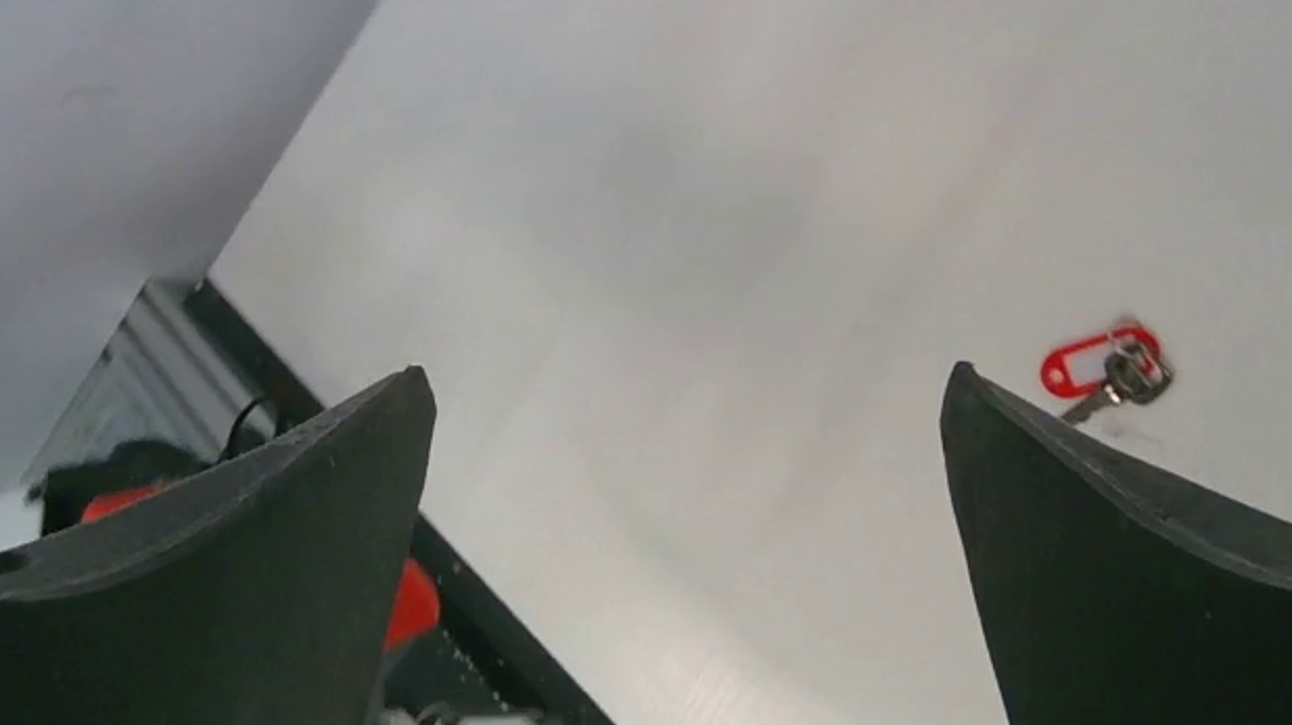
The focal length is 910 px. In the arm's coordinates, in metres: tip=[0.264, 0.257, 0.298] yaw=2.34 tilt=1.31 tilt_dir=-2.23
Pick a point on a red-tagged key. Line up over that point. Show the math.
Red-tagged key: at (1075, 362)
Where the gripper would land: (1005, 547)
Offset right in the image ≈ 0.039 m
Offset up in the image ≈ 0.075 m
Image right, in the arm's axes = (cos(yaw), sin(yaw)) = (cos(2.34), sin(2.34)) = (-0.696, 0.718)
Image up, in the arm's axes = (-sin(yaw), cos(yaw)) = (-0.718, -0.696)
Move = offset right × image right + offset up × image up = 0.039 × (-0.696, 0.718) + 0.075 × (-0.718, -0.696) = (-0.081, -0.024) m
New position = tip + move = (0.264, 0.257) + (-0.081, -0.024) = (0.183, 0.233) m
Length of the move = √((-0.081)² + (-0.024)²) = 0.084 m
Lined up before the move (within 0.02 m)? 0.084 ≥ 0.02, so no
